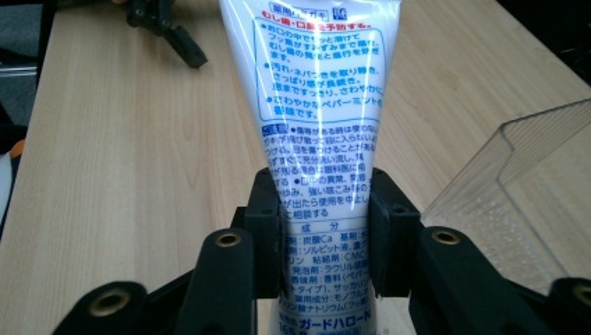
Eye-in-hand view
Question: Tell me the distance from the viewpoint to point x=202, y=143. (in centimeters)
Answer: About 26.2 cm.

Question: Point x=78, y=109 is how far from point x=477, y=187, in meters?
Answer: Straight line: 0.322 m.

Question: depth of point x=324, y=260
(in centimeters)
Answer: It's roughly 8.2 cm from the lens.

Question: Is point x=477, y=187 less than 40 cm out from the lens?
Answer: Yes

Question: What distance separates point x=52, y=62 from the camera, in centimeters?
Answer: About 29.6 cm from the camera.

